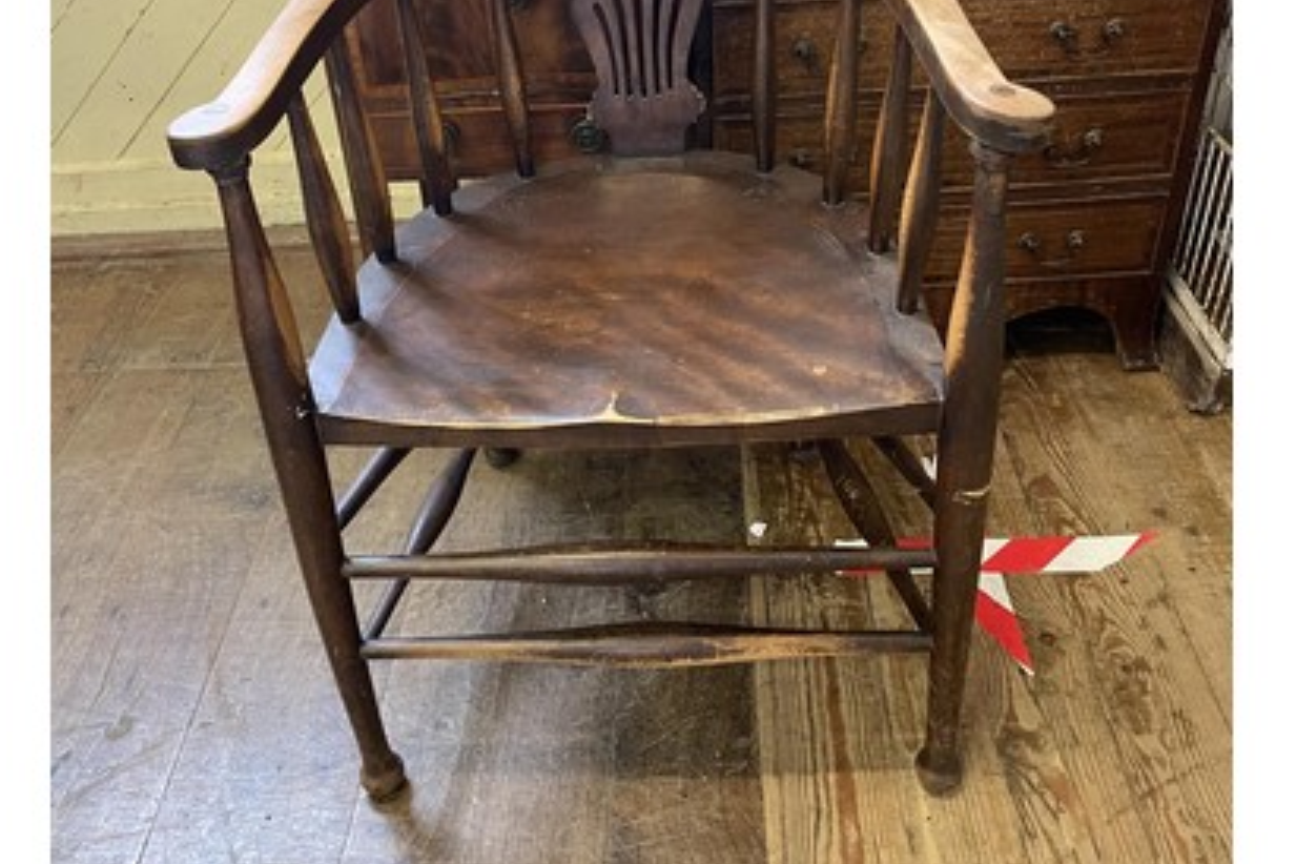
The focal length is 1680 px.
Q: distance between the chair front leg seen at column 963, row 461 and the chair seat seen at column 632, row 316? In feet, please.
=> 1.0 feet
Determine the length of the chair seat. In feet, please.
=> 1.7 feet
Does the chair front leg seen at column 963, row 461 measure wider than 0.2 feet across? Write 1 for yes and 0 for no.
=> 0
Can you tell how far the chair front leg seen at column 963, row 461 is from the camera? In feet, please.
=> 4.4 feet
